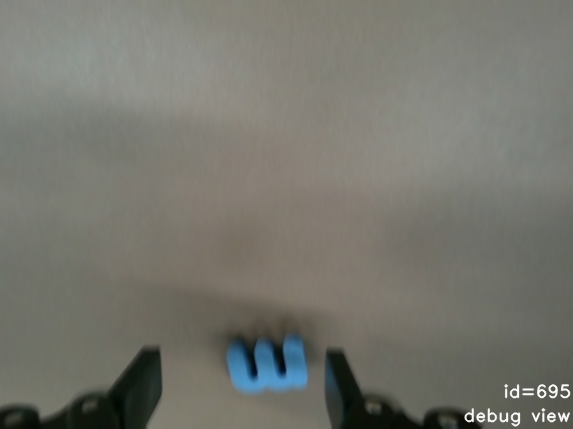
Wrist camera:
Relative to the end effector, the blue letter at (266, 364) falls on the right.
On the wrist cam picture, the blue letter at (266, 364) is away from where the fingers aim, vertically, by 0.4 centimeters up.
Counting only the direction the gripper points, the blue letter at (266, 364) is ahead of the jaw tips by 0.6 centimeters.
